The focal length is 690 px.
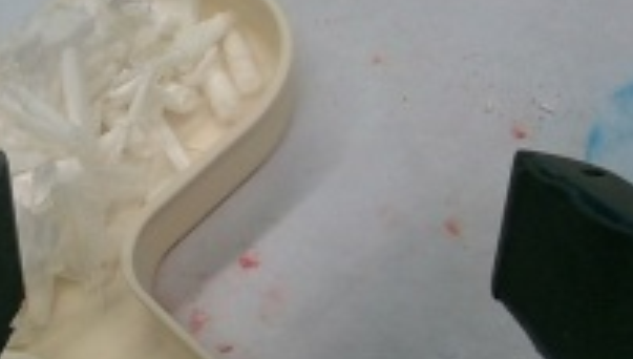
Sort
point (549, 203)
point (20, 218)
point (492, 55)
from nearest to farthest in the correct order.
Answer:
point (549, 203) < point (20, 218) < point (492, 55)

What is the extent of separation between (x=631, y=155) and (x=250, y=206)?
8.5 cm

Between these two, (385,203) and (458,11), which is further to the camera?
(458,11)

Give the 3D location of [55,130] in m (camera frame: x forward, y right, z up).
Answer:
(0.149, -0.059, 0.011)

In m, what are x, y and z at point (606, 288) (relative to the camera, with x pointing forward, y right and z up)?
(0.085, 0.034, -0.013)

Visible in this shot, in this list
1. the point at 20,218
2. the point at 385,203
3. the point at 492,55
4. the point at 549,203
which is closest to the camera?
the point at 549,203

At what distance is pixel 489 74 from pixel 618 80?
28mm

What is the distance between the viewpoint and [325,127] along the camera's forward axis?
0.175m

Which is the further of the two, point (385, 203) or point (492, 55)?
point (492, 55)

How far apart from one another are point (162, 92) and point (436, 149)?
68 millimetres

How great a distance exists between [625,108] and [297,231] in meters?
0.079

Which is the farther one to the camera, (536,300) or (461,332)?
(461,332)

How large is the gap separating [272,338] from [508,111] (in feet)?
0.255

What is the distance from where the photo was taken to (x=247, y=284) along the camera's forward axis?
0.152 metres

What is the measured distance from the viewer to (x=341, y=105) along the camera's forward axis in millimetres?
178

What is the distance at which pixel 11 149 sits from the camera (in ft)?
0.490

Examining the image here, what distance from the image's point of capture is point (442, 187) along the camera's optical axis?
0.527ft

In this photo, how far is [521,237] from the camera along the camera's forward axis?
0.335 feet

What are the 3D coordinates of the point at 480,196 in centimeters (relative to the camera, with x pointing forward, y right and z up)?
(15.8, 3.6, -0.4)

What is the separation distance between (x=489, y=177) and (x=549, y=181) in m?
0.065

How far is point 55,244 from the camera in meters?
0.140

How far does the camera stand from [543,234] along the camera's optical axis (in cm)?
9.7

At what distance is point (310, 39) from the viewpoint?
0.193 metres
